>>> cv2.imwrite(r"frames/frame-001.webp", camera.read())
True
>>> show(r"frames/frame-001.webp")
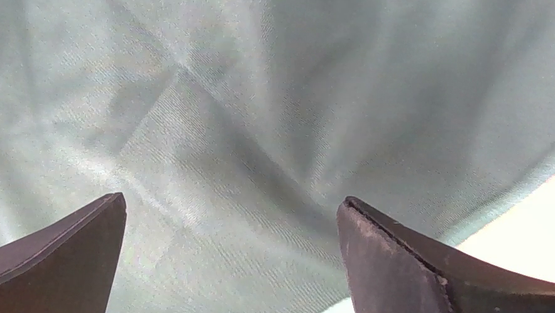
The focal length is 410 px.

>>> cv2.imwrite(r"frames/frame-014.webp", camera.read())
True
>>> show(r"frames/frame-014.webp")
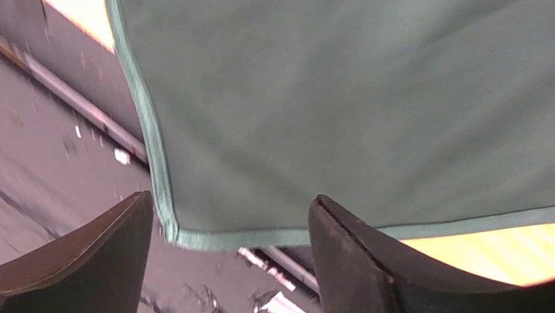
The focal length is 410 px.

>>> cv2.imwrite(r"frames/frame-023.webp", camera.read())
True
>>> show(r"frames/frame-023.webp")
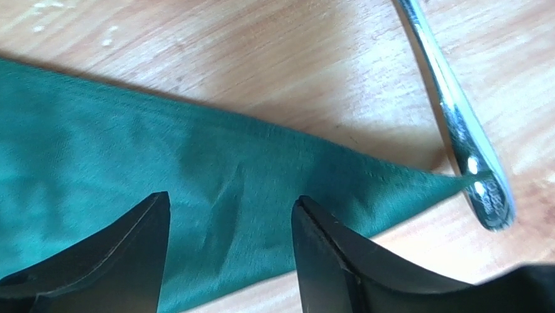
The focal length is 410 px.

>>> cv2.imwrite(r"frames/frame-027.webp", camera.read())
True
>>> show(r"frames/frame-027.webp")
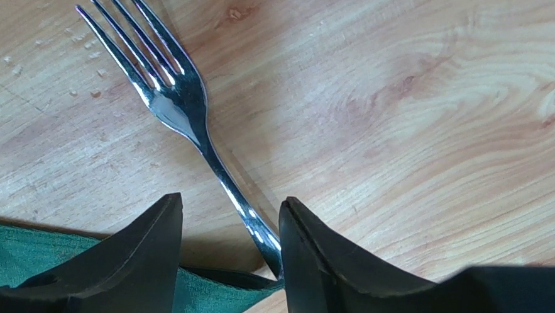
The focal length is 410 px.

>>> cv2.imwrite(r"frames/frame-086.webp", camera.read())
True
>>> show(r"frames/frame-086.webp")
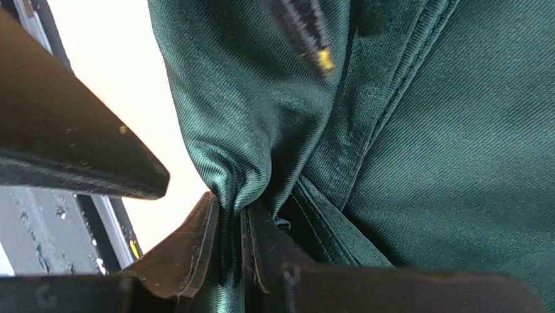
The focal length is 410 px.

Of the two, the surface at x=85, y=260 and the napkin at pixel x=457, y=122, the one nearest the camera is the napkin at pixel x=457, y=122.
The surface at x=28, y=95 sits 2.9 in from the camera.
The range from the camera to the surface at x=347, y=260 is 5.4 in.
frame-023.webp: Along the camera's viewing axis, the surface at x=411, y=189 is 5.8 in out.
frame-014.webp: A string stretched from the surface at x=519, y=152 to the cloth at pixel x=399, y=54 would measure 2.6 in.
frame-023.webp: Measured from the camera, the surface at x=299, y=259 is 5.3 in away.
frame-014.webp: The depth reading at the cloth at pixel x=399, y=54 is 6.9 in.
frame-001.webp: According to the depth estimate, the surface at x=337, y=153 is 6.5 in from the camera.
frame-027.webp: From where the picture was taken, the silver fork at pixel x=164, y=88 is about 5.8 in away.
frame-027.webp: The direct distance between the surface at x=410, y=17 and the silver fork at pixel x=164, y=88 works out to 3.7 in.
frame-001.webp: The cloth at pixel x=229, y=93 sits 6.5 in from the camera.
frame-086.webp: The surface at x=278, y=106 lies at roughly 4.9 in from the camera.
